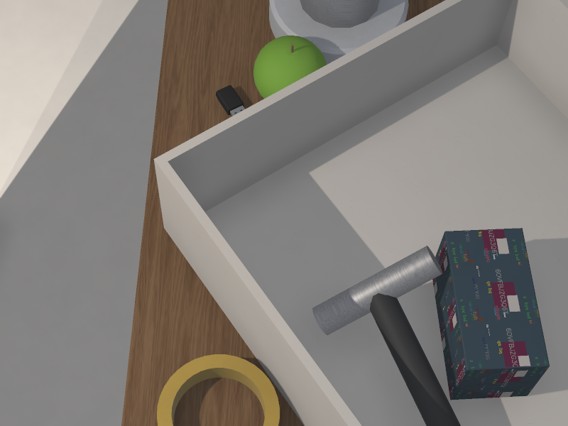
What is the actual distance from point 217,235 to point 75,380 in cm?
89.1

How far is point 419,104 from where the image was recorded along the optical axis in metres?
1.008

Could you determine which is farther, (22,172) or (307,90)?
(22,172)

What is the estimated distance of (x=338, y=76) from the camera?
89.3 cm

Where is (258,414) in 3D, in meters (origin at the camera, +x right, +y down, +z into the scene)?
(-0.022, 0.169, 0.855)

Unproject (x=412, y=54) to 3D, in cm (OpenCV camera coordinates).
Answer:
(11.9, -14.7, 94.7)

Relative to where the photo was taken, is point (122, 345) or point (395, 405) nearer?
point (395, 405)

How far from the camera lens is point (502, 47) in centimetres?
104.1

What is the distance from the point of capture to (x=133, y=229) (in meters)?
1.741

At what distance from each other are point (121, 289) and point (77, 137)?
312mm

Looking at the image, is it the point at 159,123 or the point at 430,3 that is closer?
the point at 159,123

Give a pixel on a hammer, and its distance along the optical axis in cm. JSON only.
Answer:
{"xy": [395, 327], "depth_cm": 83.4}

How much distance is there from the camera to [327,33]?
3.301 ft

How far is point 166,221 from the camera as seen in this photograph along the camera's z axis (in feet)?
2.992

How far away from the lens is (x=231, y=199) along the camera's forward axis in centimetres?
94.9

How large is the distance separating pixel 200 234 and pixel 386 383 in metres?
0.205

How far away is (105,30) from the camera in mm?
1942

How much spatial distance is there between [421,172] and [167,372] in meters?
0.305
